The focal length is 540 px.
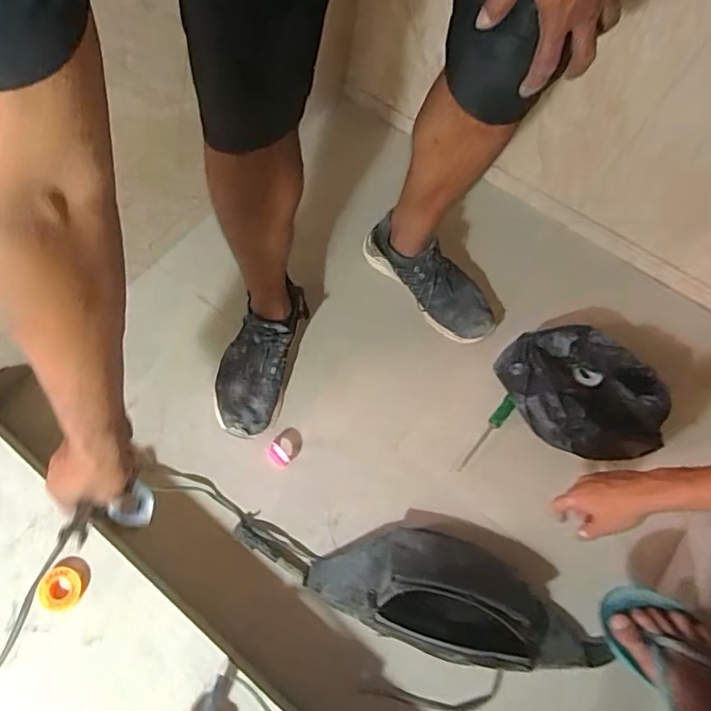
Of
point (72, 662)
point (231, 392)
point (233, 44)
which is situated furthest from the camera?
point (231, 392)

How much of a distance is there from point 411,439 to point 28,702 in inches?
25.86

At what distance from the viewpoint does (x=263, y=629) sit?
0.761 meters

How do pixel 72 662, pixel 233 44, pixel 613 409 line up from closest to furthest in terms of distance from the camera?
pixel 233 44
pixel 72 662
pixel 613 409

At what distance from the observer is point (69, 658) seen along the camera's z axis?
1.971 ft

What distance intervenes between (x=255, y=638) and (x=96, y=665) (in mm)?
225

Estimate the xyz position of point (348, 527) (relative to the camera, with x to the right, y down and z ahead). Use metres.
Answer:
(-0.018, 0.273, 0.845)

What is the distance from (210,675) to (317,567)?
0.720ft

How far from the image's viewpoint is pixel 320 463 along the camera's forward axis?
34.69 inches

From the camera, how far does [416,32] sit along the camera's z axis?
3.485 feet

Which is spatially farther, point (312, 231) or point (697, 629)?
point (312, 231)

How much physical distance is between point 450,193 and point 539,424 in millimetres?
400

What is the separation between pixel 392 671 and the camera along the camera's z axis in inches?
30.37

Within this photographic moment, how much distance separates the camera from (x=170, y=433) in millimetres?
856

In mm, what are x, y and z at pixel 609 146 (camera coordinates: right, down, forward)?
(418, -354, 1007)

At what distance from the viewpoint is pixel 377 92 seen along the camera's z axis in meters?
1.188

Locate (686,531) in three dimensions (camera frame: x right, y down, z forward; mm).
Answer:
(484, 267, 877)

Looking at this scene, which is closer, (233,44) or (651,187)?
(233,44)

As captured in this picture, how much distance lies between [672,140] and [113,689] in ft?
3.692

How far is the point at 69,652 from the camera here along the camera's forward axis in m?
0.604

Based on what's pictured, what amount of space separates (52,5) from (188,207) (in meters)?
0.843

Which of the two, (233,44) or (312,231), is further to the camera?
(312,231)

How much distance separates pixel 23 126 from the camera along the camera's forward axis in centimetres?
23.6
